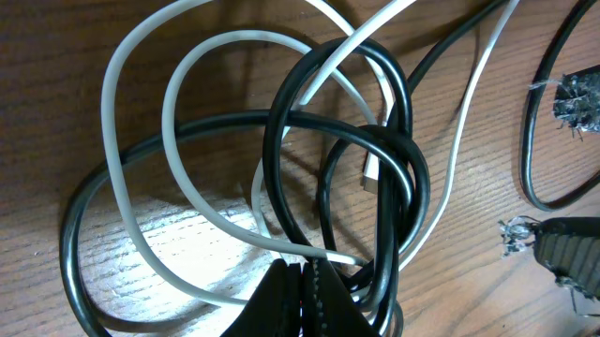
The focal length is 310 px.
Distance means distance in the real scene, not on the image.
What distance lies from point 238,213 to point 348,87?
0.06 meters

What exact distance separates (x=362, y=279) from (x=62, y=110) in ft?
0.34

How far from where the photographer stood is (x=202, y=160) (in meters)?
0.10

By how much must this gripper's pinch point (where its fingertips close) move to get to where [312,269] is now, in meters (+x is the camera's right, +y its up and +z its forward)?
(0.004, 0.006, -0.011)

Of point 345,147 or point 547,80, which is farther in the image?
point 547,80

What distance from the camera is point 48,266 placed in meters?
0.10

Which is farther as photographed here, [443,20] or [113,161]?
[443,20]

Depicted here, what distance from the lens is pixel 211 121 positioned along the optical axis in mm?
90

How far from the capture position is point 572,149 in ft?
0.67

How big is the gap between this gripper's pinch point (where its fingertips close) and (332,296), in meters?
0.03

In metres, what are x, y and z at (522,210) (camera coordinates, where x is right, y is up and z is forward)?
(0.147, -0.028, 0.202)

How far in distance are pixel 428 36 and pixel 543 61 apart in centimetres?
8.3

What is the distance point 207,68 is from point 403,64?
79 mm

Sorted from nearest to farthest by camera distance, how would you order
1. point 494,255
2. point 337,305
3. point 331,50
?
point 337,305, point 331,50, point 494,255

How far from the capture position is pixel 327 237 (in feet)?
0.42

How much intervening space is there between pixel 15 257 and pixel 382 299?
0.11 m

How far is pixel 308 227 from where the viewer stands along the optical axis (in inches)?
5.25

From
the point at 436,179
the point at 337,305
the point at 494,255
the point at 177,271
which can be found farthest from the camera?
the point at 494,255

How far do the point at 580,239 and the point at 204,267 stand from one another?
0.11 metres

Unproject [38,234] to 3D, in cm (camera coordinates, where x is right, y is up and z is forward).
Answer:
(-8.0, -2.0, 9.2)

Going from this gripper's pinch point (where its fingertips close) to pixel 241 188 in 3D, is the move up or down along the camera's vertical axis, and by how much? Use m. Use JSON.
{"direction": "up", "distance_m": 0.026}

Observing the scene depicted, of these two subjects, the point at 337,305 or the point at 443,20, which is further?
the point at 443,20

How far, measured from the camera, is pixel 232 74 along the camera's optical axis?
0.328 feet

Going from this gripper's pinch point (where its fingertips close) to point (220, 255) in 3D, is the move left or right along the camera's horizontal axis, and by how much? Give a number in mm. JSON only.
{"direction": "left", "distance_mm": 31}

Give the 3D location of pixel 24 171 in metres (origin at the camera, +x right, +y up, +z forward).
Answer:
(-0.078, -0.001, 0.085)

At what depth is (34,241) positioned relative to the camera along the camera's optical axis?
0.09m

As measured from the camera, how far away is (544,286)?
0.836 feet
